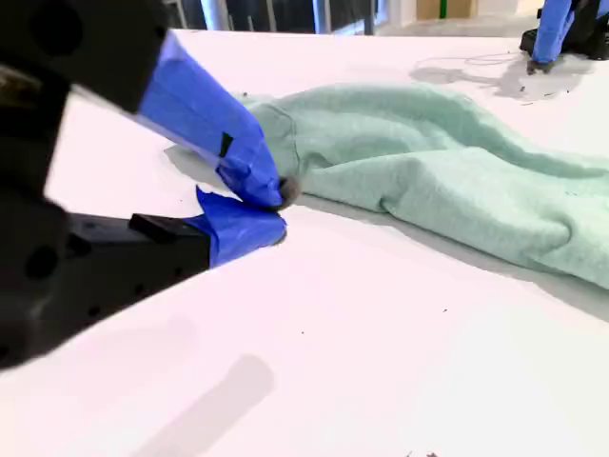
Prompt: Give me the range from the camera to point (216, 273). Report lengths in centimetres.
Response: 18.2 cm

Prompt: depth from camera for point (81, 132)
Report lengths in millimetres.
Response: 345 mm

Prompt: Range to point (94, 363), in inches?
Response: 5.7 in

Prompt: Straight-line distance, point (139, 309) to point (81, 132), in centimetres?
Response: 25.1 cm

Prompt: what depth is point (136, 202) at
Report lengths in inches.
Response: 9.4 in

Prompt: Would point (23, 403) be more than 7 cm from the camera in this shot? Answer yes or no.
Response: yes

